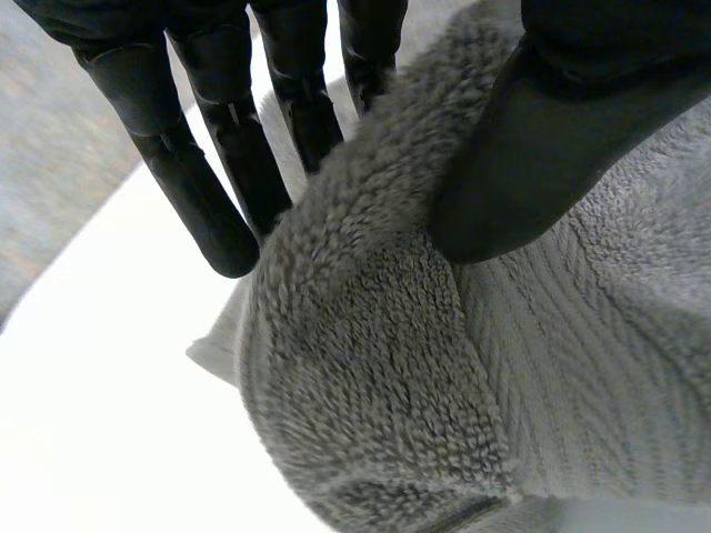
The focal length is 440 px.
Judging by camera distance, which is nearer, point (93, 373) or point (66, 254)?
point (93, 373)

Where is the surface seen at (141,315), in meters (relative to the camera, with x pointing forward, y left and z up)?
(0.343, 0.170, -0.036)

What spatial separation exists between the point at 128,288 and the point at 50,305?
0.495 feet

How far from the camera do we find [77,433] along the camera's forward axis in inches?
12.09

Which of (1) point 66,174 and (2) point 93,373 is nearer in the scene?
(2) point 93,373

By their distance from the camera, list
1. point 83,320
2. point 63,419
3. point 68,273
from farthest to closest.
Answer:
point 68,273 → point 83,320 → point 63,419

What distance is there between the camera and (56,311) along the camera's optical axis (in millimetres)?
445

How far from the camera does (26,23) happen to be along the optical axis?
43.2cm

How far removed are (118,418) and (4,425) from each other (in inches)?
6.69

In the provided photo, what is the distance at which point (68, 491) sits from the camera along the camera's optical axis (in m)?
0.279

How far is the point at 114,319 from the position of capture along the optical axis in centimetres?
36.5

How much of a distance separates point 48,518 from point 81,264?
27.7 centimetres

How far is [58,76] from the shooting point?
18.17 inches

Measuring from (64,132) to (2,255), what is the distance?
0.531ft

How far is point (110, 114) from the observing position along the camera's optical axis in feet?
1.646

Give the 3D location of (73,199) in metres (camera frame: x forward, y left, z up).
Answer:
(0.517, 0.338, 0.085)

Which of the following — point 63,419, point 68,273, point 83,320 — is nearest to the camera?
point 63,419

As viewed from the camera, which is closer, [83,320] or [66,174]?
[83,320]

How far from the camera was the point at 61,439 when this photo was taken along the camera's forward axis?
0.313 metres

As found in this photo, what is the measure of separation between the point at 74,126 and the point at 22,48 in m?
0.082

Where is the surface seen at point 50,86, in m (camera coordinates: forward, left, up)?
(0.461, 0.327, 0.197)

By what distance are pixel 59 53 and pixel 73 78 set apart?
0.97 inches

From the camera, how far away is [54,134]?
1.578ft
